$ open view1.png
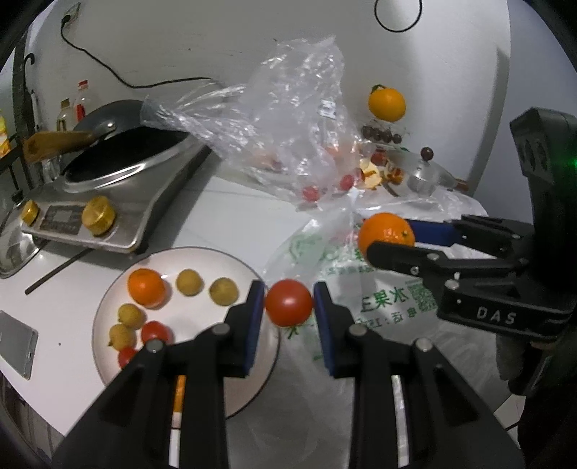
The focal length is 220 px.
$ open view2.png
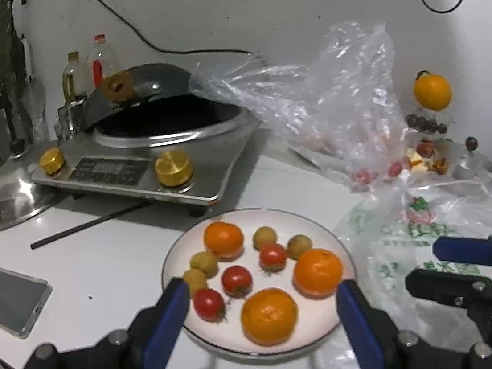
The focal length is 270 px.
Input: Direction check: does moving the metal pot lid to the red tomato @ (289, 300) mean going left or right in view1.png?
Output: Left
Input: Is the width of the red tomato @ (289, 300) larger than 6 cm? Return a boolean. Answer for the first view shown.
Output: False
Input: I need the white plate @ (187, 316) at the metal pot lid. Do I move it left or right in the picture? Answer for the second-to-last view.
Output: Right
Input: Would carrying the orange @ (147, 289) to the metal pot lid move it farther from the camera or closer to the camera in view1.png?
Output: Farther
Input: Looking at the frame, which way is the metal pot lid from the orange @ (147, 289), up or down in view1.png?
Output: Up
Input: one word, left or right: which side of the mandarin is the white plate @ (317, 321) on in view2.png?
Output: Right
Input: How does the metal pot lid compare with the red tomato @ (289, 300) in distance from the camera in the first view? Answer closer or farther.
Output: Farther
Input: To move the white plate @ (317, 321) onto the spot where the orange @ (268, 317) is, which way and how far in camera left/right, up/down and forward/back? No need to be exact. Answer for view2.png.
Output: Left by 4 cm, then up by 2 cm, then back by 3 cm
